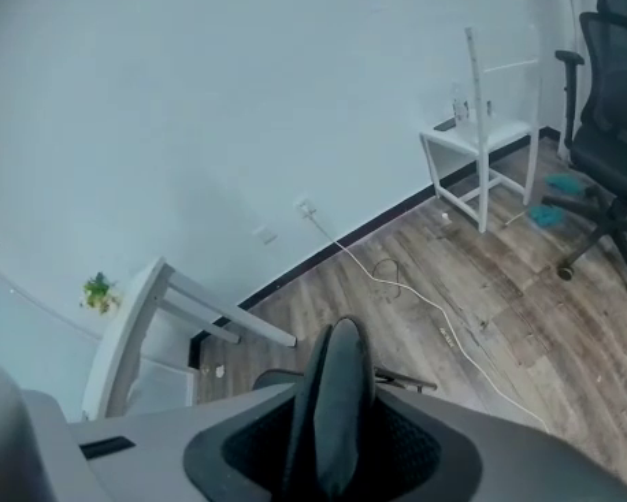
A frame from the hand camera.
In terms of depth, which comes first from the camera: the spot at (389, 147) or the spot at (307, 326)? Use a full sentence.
The nearer to the camera, of the spot at (389, 147) and the spot at (307, 326), is the spot at (389, 147).

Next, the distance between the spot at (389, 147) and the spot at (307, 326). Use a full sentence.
In the real scene, the spot at (389, 147) and the spot at (307, 326) are separated by 40 in, point to point.

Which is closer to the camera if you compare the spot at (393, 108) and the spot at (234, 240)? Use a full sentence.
Between the spot at (234, 240) and the spot at (393, 108), the nearer to the camera turns out to be the spot at (393, 108).

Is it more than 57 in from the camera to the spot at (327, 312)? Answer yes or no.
no

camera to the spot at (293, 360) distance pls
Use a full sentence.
Along the camera's viewing axis, the spot at (293, 360) is 41 in out.

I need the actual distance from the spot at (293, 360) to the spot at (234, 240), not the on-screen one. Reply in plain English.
Straight-line distance, the spot at (293, 360) to the spot at (234, 240): 29 in.

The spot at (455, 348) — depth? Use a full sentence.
The spot at (455, 348) has a depth from the camera of 24 in.

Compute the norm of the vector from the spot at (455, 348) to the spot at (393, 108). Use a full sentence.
Measured point to point, the spot at (455, 348) and the spot at (393, 108) are 40 in apart.

